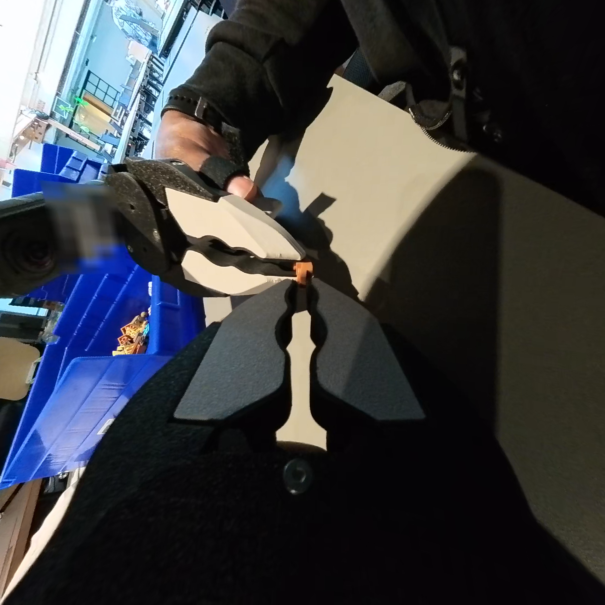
1. Determine the distance from the small orange brick near (302, 270) to the spot at pixel (466, 295).
1) 39.0 centimetres
2) 8.1 centimetres
3) 17.7 centimetres
4) 85.6 centimetres
2
2. how much farther is the table near (376, 183) compared to the spot at pixel (465, 330)
1) 3.6 centimetres
2) 6.1 centimetres
2
3. Tell me how far into the scene the spot at pixel (466, 295) sits, measured from the camera.
1) 20.9 centimetres
2) 3.9 centimetres
3) 6.8 centimetres
4) 11.9 centimetres
4
4. From the viewpoint of this shot, is the spot at pixel (140, 103) under 900 centimetres away?
1) No
2) Yes
2
5. dist the spot at pixel (154, 364) to the spot at pixel (444, 12)?
1) 28.7 centimetres
2) 20.0 centimetres
1
6. depth of the small orange brick near (302, 270)
1) 14.0 centimetres
2) 23.7 centimetres
3) 8.2 centimetres
1
